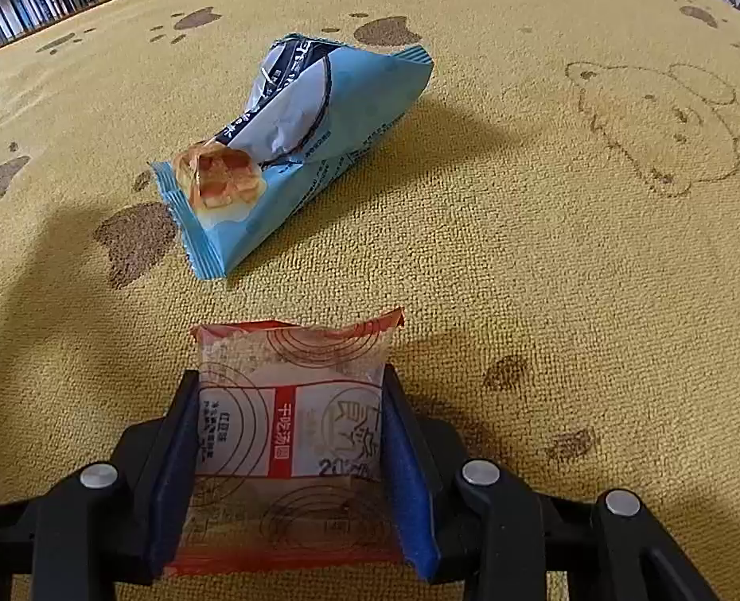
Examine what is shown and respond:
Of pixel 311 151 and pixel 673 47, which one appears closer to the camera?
pixel 311 151

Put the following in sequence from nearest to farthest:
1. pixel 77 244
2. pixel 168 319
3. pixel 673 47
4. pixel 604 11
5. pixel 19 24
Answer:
pixel 168 319 < pixel 77 244 < pixel 673 47 < pixel 604 11 < pixel 19 24

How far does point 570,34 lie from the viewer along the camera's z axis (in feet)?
0.747

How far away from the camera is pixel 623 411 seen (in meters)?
0.115

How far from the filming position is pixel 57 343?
5.83 inches

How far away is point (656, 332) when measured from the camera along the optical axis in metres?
0.126

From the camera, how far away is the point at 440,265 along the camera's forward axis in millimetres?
149

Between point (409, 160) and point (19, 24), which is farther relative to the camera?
point (19, 24)

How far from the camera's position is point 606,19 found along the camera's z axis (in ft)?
0.779

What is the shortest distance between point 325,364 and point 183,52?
10.44 inches

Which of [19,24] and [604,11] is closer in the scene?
[604,11]

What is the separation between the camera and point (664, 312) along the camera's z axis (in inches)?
5.06

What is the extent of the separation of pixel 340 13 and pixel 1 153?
0.786 ft

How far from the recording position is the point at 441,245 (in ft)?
0.506

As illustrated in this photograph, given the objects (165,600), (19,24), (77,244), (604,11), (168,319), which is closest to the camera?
(165,600)

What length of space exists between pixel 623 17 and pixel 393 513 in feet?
0.995

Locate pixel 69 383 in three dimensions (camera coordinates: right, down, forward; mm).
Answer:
(-97, 30, 138)

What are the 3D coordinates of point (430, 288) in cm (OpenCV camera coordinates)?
(1.8, -0.3, 14.5)

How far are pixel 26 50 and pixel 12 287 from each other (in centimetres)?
35.6

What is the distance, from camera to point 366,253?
155 millimetres

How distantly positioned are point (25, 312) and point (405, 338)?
14.5cm

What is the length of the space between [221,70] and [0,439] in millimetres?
223

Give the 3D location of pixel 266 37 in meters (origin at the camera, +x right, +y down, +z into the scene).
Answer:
(-0.059, -0.162, 0.266)
